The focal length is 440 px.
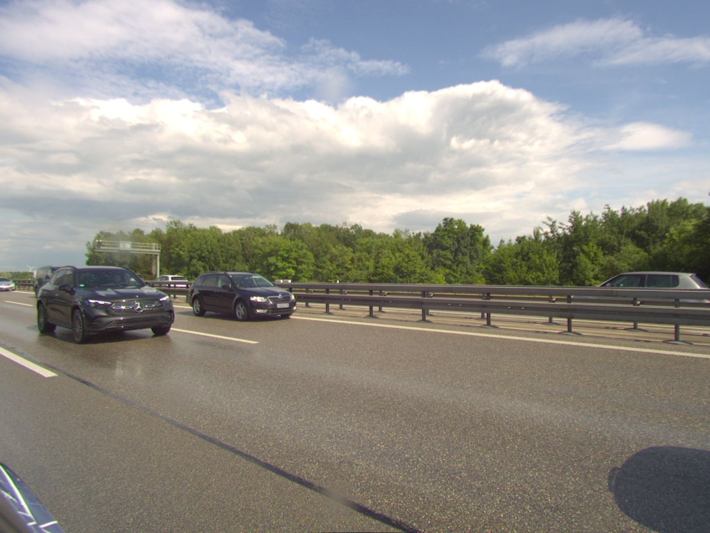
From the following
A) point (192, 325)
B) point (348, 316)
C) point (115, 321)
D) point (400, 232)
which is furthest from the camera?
point (400, 232)

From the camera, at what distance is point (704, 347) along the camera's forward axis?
7957 mm

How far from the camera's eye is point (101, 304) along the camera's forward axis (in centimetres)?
956

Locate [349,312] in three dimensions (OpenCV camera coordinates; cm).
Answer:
(-21, 167, 1656)

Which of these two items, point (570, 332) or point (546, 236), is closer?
point (570, 332)

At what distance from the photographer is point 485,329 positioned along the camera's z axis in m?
10.9

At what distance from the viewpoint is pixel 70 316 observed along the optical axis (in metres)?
9.74

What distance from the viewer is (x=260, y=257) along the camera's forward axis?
67715 millimetres

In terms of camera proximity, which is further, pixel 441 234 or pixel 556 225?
pixel 441 234

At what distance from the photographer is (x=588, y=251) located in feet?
158

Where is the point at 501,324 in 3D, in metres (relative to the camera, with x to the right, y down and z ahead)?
(4.02, 1.54, 12.07)

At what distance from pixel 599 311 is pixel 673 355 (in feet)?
7.27

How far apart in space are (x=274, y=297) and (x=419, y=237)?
2503 inches

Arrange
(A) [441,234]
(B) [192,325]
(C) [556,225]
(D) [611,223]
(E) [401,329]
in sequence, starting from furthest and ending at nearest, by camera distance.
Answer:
1. (A) [441,234]
2. (D) [611,223]
3. (C) [556,225]
4. (B) [192,325]
5. (E) [401,329]

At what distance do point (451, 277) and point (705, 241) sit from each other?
37030 mm

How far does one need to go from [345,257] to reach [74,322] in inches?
2448

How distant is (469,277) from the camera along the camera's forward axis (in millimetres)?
64774

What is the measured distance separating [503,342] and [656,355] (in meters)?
2.53

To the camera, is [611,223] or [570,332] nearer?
[570,332]

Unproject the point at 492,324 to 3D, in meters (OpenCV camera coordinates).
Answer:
(3.55, 1.45, 11.33)

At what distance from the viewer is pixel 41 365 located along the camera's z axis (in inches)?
285

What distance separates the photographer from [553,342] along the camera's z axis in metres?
8.65

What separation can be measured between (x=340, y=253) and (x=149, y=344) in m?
60.9
